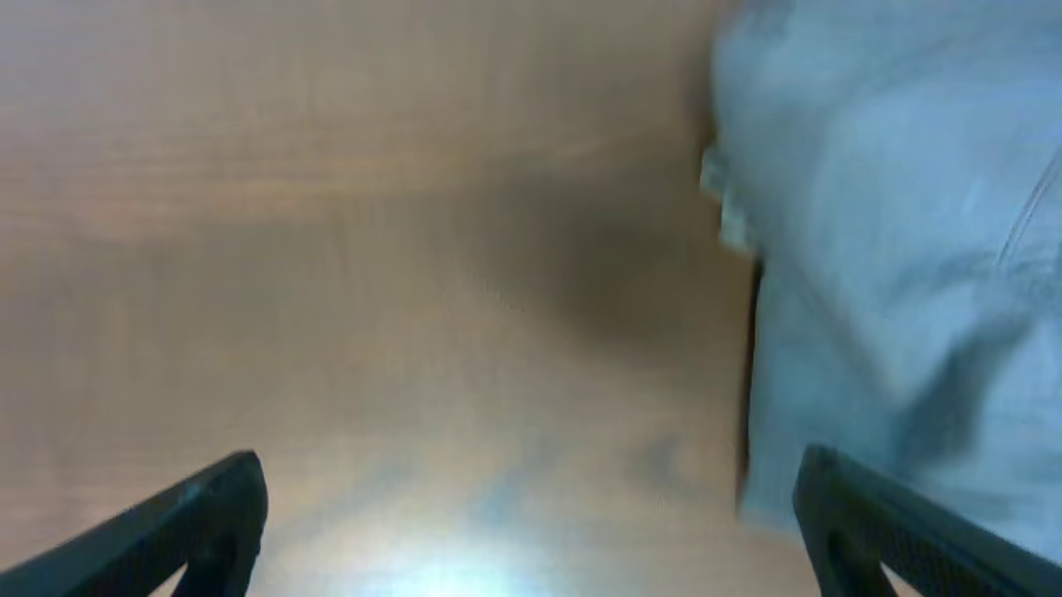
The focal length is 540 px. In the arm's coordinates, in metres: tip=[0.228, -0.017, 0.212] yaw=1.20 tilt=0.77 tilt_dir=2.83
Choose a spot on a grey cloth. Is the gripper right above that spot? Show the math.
Grey cloth: pixel (890, 98)
Spot straight below the gripper: (549, 487)
Error right in the image ~ 0.160 m
Error up in the image ~ 0.171 m
Image right, in the arm's axes = (cos(yaw), sin(yaw)) = (cos(1.20), sin(1.20)) = (0.362, 0.932)
Image up, in the arm's axes = (-sin(yaw), cos(yaw)) = (-0.932, 0.362)
Move = error right * image right + error up * image up = 0.160 * (0.362, 0.932) + 0.171 * (-0.932, 0.362) = (-0.101, 0.211) m
New position = tip + move = (0.228, -0.017) + (-0.101, 0.211) = (0.127, 0.194) m
Distance to move = sqrt((-0.101)**2 + 0.211**2) = 0.234 m
Lined up (within 0.02 m)? 0.234 >= 0.02, so no
